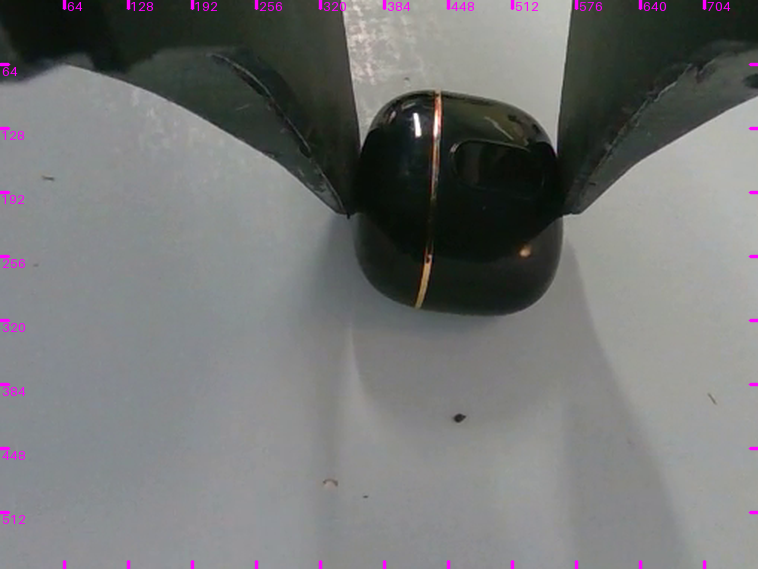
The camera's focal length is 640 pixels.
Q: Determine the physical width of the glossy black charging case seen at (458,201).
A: 4.3 cm
